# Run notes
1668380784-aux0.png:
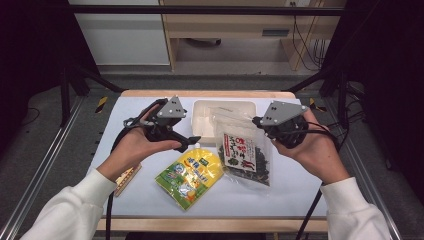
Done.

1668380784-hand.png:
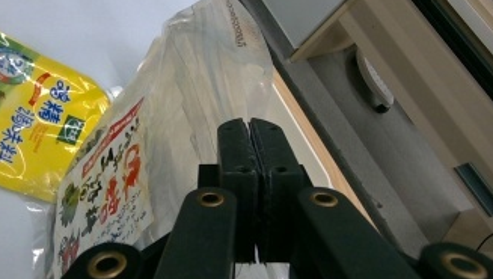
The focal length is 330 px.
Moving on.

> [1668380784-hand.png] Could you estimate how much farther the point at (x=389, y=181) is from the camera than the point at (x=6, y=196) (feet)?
About 5 ft.
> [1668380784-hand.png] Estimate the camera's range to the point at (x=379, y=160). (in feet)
About 6 ft.
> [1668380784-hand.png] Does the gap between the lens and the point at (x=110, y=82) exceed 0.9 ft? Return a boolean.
True
